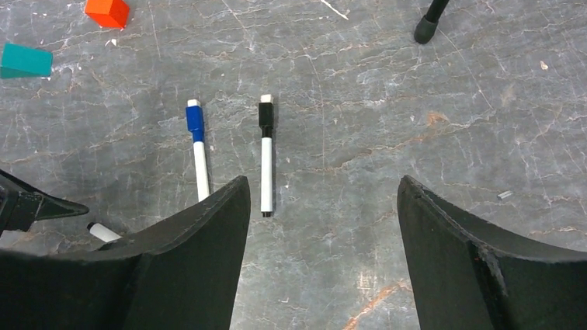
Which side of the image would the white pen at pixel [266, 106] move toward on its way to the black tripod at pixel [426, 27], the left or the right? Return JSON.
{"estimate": "right"}
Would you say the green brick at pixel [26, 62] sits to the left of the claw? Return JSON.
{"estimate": true}
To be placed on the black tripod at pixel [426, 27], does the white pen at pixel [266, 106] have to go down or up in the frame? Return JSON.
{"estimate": "up"}
